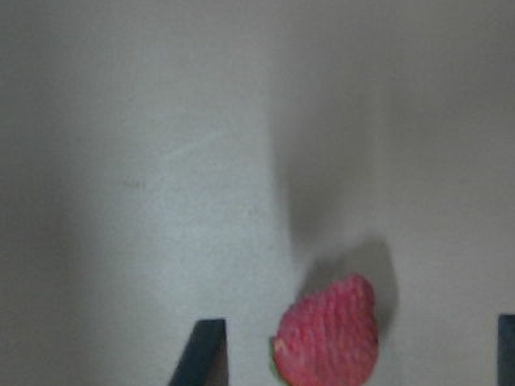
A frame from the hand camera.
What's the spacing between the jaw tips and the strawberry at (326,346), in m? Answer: 0.009 m.
